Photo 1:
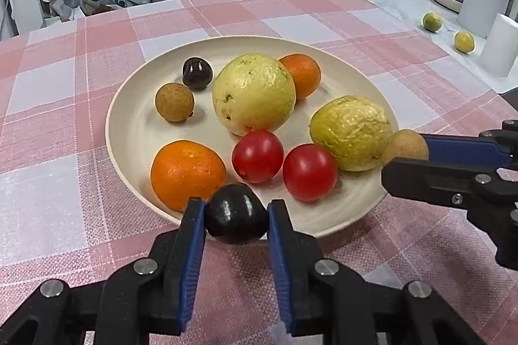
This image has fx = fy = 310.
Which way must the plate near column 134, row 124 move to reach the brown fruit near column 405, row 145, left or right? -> right
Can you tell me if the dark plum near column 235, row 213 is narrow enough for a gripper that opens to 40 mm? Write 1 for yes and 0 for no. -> 1
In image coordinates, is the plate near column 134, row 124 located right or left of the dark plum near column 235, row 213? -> left
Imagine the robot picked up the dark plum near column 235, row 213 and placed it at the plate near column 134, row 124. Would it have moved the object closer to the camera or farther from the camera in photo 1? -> farther
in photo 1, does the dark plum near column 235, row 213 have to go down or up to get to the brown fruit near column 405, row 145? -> up
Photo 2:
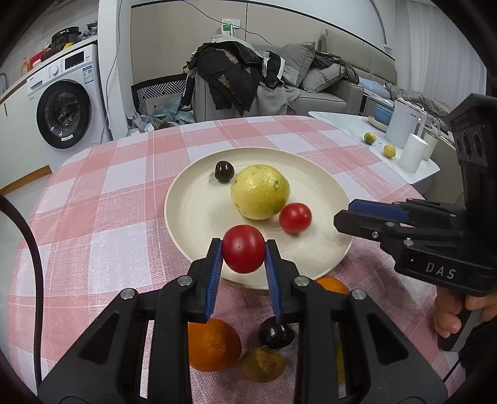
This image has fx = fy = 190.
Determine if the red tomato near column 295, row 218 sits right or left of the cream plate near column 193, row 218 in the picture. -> right
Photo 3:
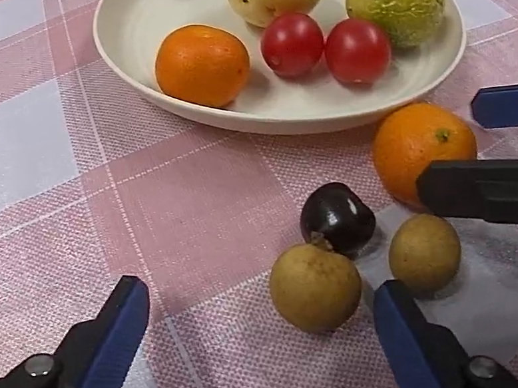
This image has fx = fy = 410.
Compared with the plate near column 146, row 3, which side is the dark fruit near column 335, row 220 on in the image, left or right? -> right
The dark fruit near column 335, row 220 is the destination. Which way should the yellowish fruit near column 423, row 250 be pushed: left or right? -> left
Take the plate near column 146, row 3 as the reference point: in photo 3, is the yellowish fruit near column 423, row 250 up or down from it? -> down
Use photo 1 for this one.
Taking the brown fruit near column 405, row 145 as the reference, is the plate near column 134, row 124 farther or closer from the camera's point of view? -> farther
